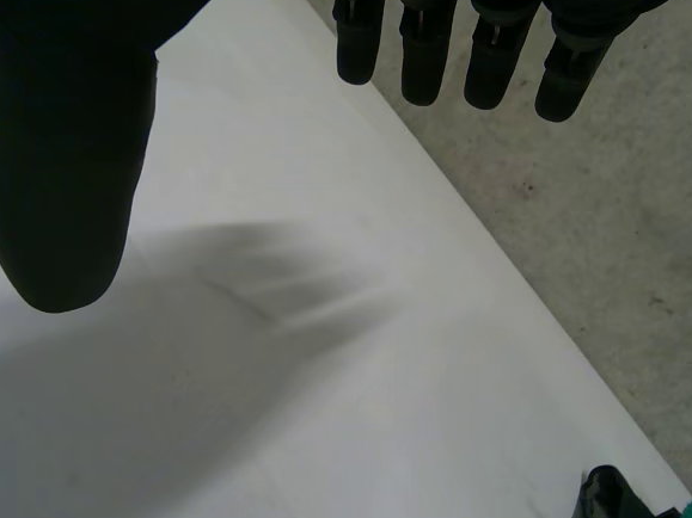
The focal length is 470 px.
Say which is more distant from the camera: the spot at pixel (678, 104) or the spot at pixel (429, 302). Answer: Of the spot at pixel (678, 104) and the spot at pixel (429, 302), the camera is farther from the spot at pixel (678, 104).
The spot at pixel (368, 307) vs the spot at pixel (96, 516): how much deeper into the scene is the first? Answer: Taking the spot at pixel (96, 516) as the reference, the spot at pixel (368, 307) is farther away by 16.4 centimeters.
Depth to the spot at pixel (105, 349), please. Answer: From the lens, the spot at pixel (105, 349) is about 15.1 centimeters away.
What is the distance between the camera and the spot at pixel (6, 513)? Answer: From the lens, the spot at pixel (6, 513) is about 10.8 centimeters away.
Find the depth of the spot at pixel (359, 418). Answer: The distance from the camera to the spot at pixel (359, 418) comes out to 21.8 centimeters.
